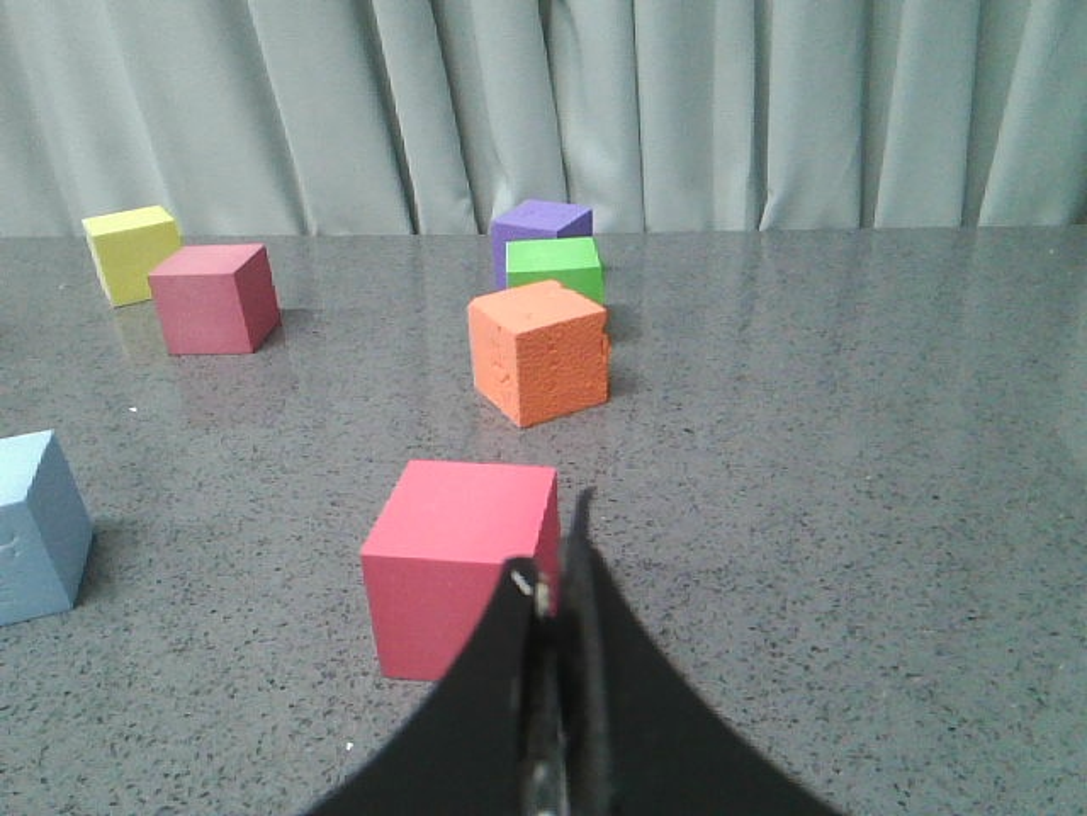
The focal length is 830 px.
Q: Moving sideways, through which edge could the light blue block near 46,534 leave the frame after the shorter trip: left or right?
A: Left
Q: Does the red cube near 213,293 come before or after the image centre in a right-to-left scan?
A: After
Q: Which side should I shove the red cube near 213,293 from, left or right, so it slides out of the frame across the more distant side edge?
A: Left
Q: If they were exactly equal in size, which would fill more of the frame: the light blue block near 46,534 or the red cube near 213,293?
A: The light blue block
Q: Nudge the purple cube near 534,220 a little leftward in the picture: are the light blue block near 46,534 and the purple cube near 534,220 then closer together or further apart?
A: Closer together
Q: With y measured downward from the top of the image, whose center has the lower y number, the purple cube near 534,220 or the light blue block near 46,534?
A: The purple cube
